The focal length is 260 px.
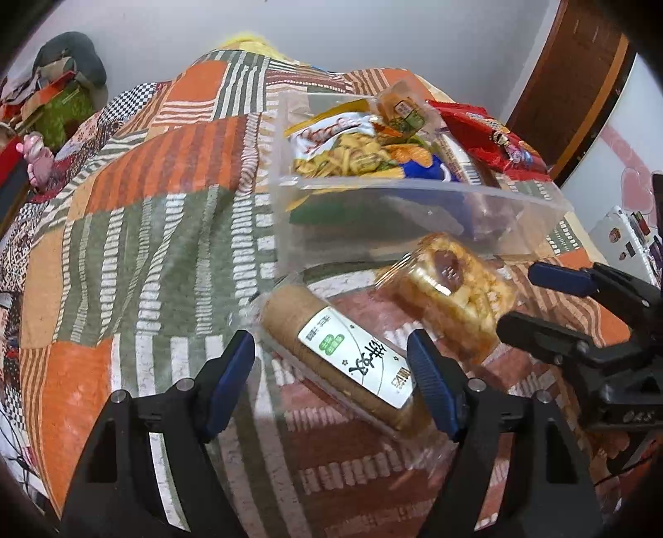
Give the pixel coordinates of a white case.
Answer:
[622, 236]

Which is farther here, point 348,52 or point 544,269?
point 348,52

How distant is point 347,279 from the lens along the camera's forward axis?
16.9cm

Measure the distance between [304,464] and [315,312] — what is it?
87mm

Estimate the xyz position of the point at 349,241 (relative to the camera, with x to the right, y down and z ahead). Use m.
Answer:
(0.011, -0.017, 0.158)

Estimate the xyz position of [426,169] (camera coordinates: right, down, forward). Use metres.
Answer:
(0.064, -0.066, 0.155)

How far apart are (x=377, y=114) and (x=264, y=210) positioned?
5.00 inches

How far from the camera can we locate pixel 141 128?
0.319m

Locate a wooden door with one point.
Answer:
(580, 83)

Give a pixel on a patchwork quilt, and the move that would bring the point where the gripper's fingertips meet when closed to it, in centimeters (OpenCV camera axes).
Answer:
(145,232), offset (-15.3, -6.4, 3.6)

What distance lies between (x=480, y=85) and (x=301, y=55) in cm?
139.1

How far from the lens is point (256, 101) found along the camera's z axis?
1.297 feet

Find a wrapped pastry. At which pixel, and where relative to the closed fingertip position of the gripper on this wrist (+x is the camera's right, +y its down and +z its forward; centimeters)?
[452,290], offset (6.8, -2.2, 0.2)

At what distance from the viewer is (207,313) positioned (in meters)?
0.152

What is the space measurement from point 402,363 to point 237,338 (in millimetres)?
75

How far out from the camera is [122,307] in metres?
0.138

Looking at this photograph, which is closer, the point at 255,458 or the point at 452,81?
the point at 255,458

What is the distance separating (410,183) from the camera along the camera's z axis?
0.122 metres

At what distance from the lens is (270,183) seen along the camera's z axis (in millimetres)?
111

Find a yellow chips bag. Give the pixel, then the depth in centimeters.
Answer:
(344,145), 13.3 centimeters

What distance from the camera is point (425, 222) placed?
0.151m

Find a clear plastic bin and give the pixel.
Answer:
(414,188)
